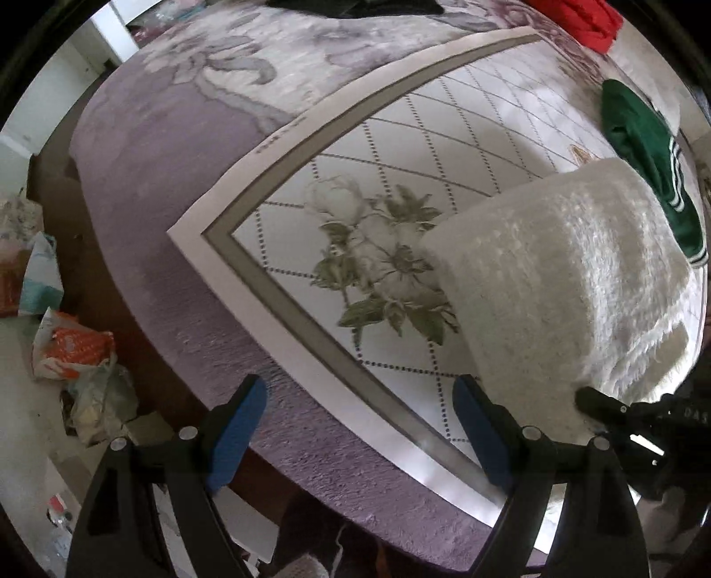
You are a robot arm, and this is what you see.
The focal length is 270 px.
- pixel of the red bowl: not in the image
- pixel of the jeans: not in view
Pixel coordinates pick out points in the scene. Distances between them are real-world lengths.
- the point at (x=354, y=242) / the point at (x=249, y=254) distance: 8.9 cm
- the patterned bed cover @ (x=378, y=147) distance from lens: 23.1 cm
